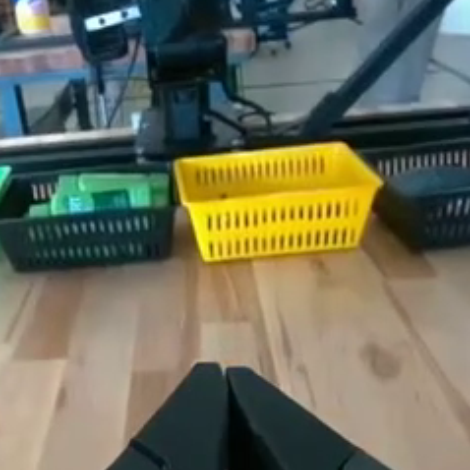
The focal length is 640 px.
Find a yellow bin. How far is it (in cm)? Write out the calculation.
Location: (280, 201)
Endpoints: (189, 210), (377, 191)
Span in pixels = sqrt((377 - 189)^2 + (210 - 191)^2) = 189 px
True span ≈ 14.4 cm
Distance from the camera = focal length * true span / span in pixels = 640 * 14.4 / 189 = 48.8 cm
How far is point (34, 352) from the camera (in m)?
0.429
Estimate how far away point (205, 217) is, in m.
0.488
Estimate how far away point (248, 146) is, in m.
0.725
